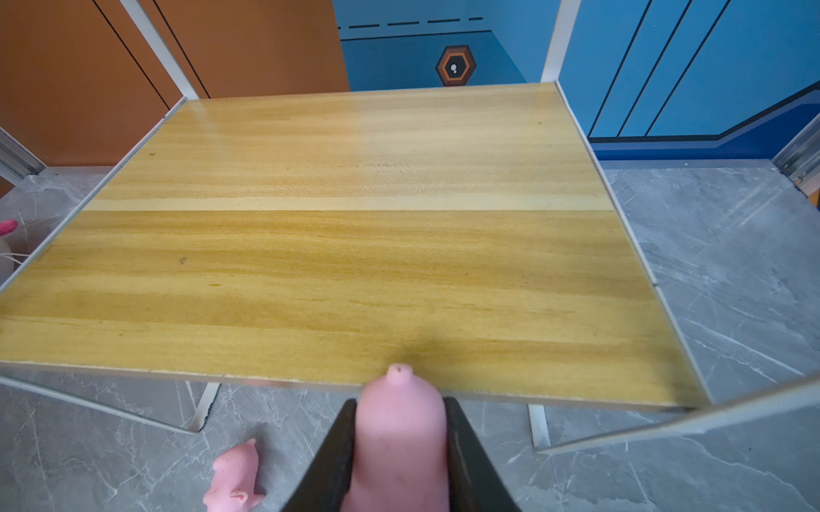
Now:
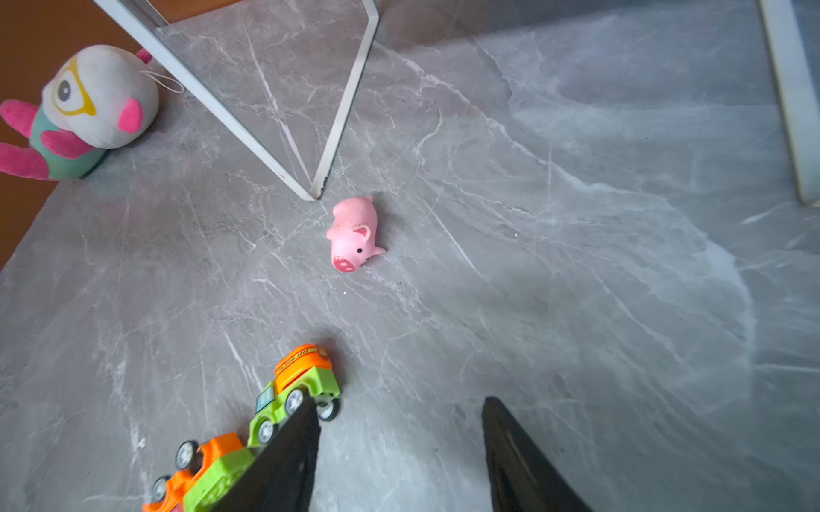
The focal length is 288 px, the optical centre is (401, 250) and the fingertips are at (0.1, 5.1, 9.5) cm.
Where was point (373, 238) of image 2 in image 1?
[251, 494]
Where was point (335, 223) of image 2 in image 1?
[214, 481]
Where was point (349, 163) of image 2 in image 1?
[237, 387]
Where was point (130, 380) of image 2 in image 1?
out of view
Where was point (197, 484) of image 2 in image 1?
out of view
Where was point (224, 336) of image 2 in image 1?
out of view
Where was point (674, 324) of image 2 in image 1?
out of view
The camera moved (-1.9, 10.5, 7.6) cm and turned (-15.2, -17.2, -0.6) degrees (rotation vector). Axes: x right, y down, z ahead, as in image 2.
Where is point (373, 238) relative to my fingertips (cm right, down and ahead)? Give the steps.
Match in image 1: (251, 494)
Lens distortion: small, but non-square pixels can throw off triangulation
Depth by eye ~ 18.3 cm
Right of the camera = (x - centre x) * depth / focal length = (373 - 401) * 18.3 / 288 = -1.8 cm
Down from the camera = (y - centre y) * depth / focal length = (238 - 250) * 18.3 / 288 = -0.8 cm
Offset = (right, down, depth) - fingertips = (-1.8, -0.8, 18.3) - (0.1, 5.1, 9.5) = (-1.9, -5.9, 8.8) cm
Between the fingers? no
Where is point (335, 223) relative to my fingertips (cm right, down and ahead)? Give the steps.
Match in image 1: (214, 481)
Lens distortion: small, but non-square pixels can throw off triangulation
Depth by eye ~ 18.3 cm
Right of the camera = (x - centre x) * depth / focal length = (335 - 401) * 18.3 / 288 = -4.2 cm
Down from the camera = (y - centre y) * depth / focal length = (223 - 250) * 18.3 / 288 = -1.7 cm
Offset = (right, down, depth) - fingertips = (-4.2, -1.7, 18.3) - (0.1, 5.1, 9.5) = (-4.3, -6.8, 8.8) cm
Between the fingers? no
